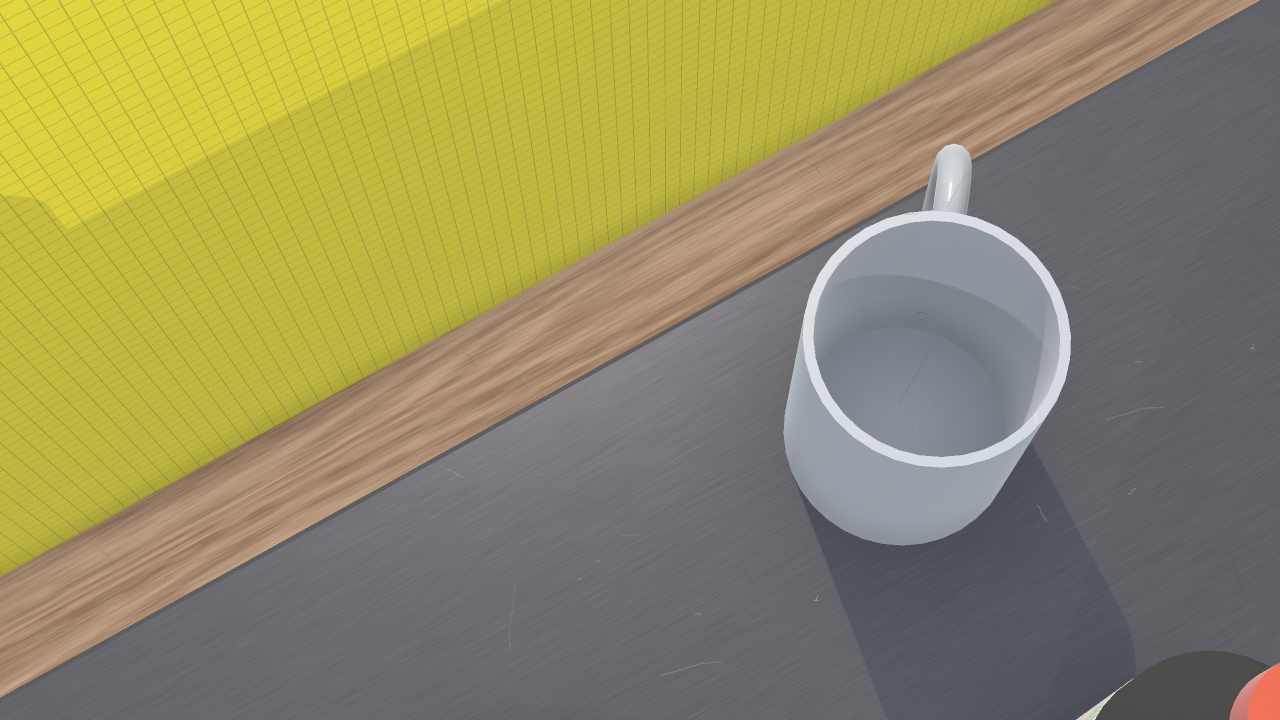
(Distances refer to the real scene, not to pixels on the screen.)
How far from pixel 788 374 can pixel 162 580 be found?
2.827 feet

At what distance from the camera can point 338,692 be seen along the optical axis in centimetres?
72.2

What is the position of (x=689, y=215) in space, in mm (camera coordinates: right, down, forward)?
(34, -100, 1582)

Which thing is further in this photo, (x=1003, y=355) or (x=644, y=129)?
(x=644, y=129)

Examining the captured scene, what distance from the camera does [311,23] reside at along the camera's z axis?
1.055 metres

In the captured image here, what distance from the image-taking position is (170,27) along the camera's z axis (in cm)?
98.9

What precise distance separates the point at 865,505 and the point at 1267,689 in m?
0.215

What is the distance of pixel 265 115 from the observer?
1.115 meters

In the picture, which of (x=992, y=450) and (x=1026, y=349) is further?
(x=1026, y=349)

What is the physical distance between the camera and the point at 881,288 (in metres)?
0.704

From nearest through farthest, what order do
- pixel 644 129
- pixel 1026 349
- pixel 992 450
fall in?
pixel 992 450
pixel 1026 349
pixel 644 129

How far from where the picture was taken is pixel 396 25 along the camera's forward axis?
110.3cm

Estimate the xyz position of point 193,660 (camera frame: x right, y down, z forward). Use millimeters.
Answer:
(-141, 95, 725)

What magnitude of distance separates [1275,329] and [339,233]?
670mm

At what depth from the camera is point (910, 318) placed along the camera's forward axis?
73.8 centimetres

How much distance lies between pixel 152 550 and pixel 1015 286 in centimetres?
97.0

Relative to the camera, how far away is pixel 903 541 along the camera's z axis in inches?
28.60

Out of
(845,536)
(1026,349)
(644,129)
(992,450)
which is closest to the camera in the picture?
(992,450)

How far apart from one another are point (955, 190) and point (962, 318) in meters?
0.068

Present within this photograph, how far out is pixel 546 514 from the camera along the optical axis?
2.417 feet

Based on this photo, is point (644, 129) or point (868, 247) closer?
point (868, 247)

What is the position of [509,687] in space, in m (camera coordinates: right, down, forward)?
(-0.041, 0.103, 0.721)

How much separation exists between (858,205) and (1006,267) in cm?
92.7
